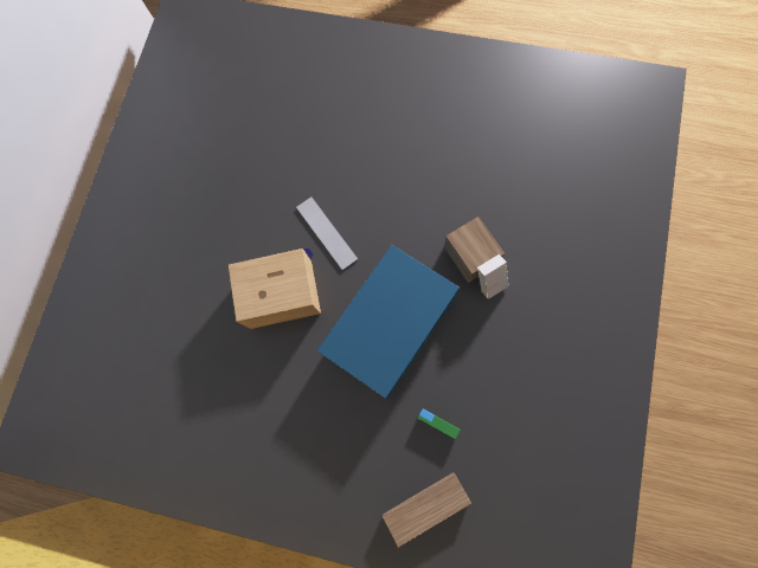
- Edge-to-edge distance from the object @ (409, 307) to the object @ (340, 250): 4.8 centimeters
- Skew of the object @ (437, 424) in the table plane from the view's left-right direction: 29°
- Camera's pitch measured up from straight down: 14°
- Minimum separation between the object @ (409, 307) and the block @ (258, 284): 4.6 centimeters
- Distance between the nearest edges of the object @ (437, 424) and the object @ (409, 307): 5.6 centimeters
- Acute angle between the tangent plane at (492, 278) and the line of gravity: 23°
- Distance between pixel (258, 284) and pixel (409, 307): 24.8 centimeters
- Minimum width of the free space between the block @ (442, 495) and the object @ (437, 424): 5.1 centimeters
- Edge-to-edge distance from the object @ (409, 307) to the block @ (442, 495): 15.2 centimeters
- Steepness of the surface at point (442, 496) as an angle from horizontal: 0°
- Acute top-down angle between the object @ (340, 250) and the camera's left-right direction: 54°
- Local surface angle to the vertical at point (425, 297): 90°
